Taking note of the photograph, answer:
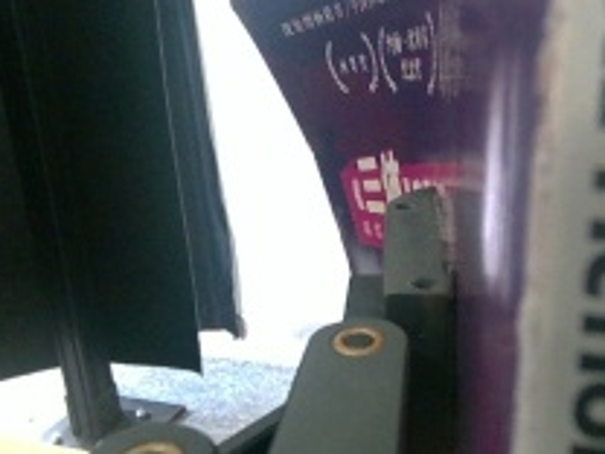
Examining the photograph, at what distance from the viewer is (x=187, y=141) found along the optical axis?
1.91 meters

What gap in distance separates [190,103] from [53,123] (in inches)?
17.94

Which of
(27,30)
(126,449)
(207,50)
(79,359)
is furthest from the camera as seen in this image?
(207,50)

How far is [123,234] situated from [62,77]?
0.38 meters

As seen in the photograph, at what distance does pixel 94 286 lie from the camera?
5.424ft

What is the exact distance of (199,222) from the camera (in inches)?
78.21

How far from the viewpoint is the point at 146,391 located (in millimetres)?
1890

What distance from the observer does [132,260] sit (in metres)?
1.60

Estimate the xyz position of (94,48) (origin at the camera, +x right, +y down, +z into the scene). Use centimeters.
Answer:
(-44.8, -39.5, 146.8)

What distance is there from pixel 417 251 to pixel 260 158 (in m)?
1.88

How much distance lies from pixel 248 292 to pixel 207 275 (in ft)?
0.50

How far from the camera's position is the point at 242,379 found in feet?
6.24

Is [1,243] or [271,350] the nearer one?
[1,243]

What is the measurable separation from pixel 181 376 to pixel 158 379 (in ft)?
0.21

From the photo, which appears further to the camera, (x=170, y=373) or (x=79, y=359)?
(x=170, y=373)

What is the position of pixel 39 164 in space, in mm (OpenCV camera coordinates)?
(-577, -142, 1522)

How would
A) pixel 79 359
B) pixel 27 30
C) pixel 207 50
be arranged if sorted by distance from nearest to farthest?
1. pixel 27 30
2. pixel 79 359
3. pixel 207 50

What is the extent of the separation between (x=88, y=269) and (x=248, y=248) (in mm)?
544

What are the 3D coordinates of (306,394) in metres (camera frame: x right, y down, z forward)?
(0.001, 0.017, 0.068)

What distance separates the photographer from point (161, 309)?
162.1 cm

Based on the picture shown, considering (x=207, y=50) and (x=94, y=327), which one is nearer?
(x=94, y=327)

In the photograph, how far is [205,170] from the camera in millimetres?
1965

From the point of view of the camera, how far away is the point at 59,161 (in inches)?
60.98
